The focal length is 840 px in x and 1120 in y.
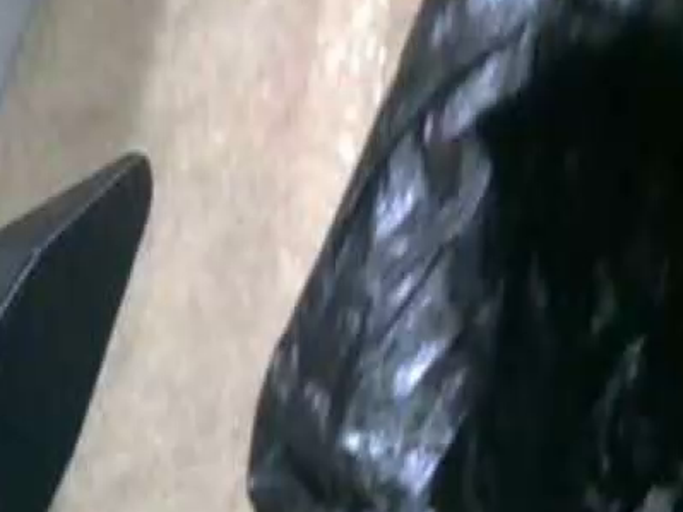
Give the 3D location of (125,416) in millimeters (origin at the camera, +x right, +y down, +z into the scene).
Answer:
(-107, 60, 443)

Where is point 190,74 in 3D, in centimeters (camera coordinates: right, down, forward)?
(-8.8, -8.2, 50.7)

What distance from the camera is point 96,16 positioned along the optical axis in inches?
21.19

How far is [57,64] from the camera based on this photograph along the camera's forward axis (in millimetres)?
532

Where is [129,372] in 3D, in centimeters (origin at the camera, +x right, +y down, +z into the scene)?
(-10.8, 4.4, 45.2)

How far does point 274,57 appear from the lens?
1.633ft

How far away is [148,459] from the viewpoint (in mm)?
433

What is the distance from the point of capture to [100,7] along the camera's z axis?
539 millimetres

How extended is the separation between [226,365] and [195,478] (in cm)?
4.4

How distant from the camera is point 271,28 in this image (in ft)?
1.656

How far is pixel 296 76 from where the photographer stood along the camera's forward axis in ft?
1.605

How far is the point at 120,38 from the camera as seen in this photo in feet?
1.731

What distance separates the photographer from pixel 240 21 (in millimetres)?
512
